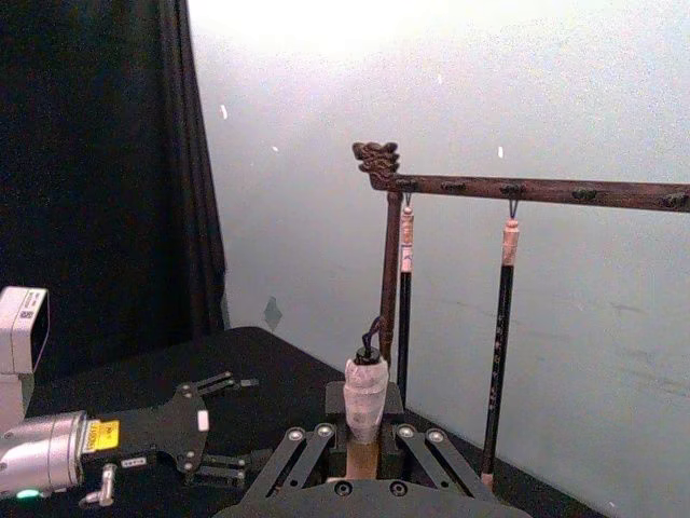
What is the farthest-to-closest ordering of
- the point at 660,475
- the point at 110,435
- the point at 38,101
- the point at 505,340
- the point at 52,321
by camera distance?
the point at 52,321 → the point at 38,101 → the point at 660,475 → the point at 110,435 → the point at 505,340

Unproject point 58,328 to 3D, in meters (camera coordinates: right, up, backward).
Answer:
(-0.565, -0.138, -0.838)

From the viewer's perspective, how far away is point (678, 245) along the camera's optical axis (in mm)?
348

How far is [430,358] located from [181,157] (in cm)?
68.8

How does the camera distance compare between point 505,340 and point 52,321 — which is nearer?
point 505,340

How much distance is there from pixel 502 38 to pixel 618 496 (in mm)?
476

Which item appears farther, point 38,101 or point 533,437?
point 38,101

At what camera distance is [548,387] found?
1.501 ft

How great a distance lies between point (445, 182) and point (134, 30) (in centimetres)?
85.8

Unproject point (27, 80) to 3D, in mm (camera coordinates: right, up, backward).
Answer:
(-565, 321, -754)

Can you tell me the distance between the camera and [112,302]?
2.954 ft

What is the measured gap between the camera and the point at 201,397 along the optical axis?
1.311 ft

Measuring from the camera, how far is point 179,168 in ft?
3.062

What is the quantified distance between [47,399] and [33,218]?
336mm

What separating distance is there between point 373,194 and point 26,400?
44.9 cm

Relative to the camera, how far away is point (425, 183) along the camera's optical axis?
317mm

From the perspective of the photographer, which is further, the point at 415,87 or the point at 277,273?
the point at 277,273

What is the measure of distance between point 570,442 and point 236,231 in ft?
2.378

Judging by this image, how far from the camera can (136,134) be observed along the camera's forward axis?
88.9 cm

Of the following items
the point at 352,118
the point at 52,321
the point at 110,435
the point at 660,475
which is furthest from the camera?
the point at 52,321

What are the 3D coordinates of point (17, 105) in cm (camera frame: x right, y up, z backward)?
(-57.8, 27.4, -74.8)

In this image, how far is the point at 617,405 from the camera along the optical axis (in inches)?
16.05

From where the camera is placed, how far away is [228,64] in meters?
0.830
